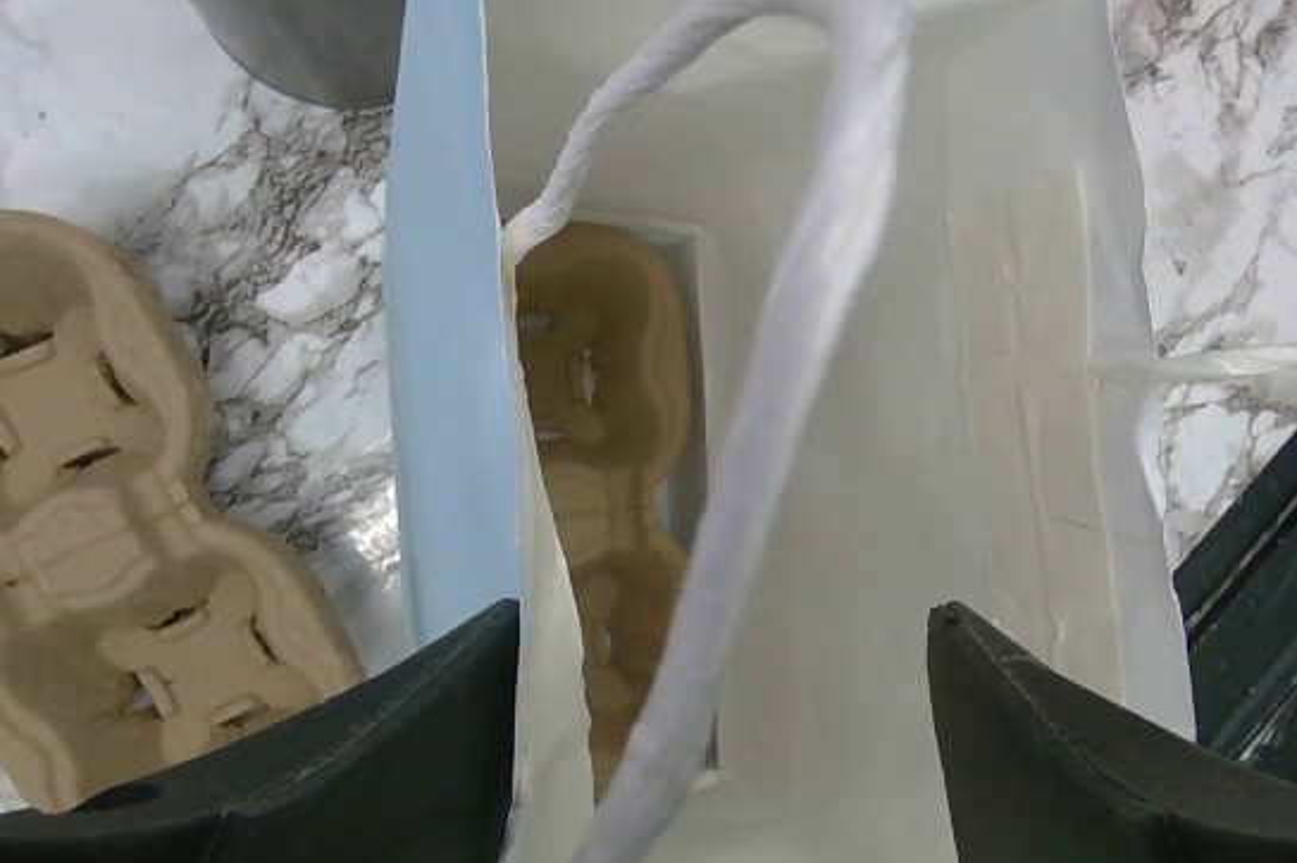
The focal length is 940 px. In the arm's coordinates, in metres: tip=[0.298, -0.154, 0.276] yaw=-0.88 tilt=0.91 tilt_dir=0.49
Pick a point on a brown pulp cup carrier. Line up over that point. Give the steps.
Brown pulp cup carrier: at (168, 630)
Spot straight below the gripper: (610, 560)
Offset right in the image ≈ -0.162 m
Offset up in the image ≈ -0.025 m
Image right, in the arm's axes = (cos(yaw), sin(yaw)) = (cos(-0.88), sin(-0.88)) = (0.637, -0.771)
Image up, in the arm's axes = (-sin(yaw), cos(yaw)) = (0.771, 0.637)
Move = offset right × image right + offset up × image up = -0.162 × (0.637, -0.771) + (-0.025) × (0.771, 0.637) = (-0.122, 0.109) m
Target = tip + move = (0.298, -0.154) + (-0.122, 0.109) = (0.176, -0.045) m
Distance to move = √((-0.122)² + 0.109²) = 0.164 m
Already lined up (within 0.02 m)? 0.164 ≥ 0.02, so no
